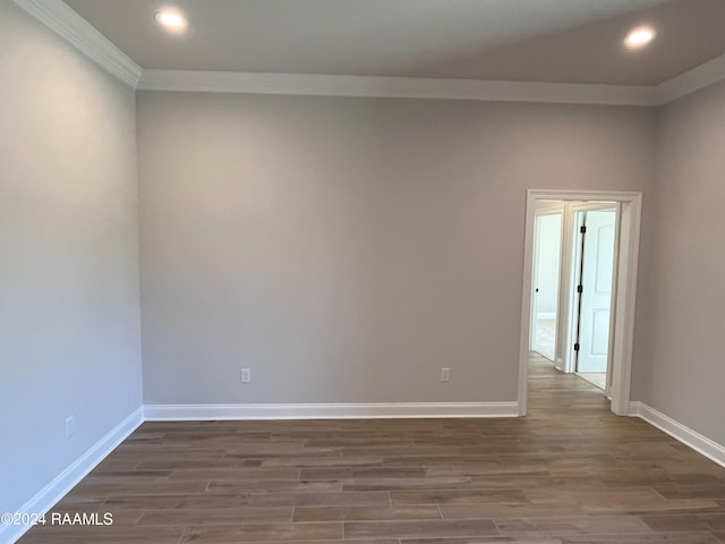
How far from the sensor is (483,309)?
3811 millimetres

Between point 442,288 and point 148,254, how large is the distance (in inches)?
97.1

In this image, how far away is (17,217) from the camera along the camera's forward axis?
2.22 metres

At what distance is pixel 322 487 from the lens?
274cm

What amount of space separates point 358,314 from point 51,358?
2.15 m

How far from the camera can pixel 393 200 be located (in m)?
3.70

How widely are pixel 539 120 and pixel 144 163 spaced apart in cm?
330

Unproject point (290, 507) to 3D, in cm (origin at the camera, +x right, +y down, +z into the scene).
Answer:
(-42, 136, 254)

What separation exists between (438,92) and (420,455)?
2.85m

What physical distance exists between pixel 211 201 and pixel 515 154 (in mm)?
2580

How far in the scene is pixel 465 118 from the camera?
3.68 m

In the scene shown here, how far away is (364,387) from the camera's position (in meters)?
3.81

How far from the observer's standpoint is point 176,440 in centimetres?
336

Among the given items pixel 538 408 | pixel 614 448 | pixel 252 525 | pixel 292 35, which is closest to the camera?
pixel 252 525

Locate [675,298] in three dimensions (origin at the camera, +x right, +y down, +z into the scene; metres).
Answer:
(2.55, 0.22, 3.58)

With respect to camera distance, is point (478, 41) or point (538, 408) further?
point (538, 408)

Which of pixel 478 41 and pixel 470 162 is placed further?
pixel 470 162

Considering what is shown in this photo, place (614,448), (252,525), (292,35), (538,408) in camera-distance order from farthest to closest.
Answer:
(538,408), (614,448), (292,35), (252,525)

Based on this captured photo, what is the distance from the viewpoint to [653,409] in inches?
150

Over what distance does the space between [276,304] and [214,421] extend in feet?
3.67

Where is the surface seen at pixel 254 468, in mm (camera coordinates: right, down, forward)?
(-729, 1324, 2955)

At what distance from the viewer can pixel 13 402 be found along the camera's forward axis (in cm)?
221

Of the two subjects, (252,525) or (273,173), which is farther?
(273,173)
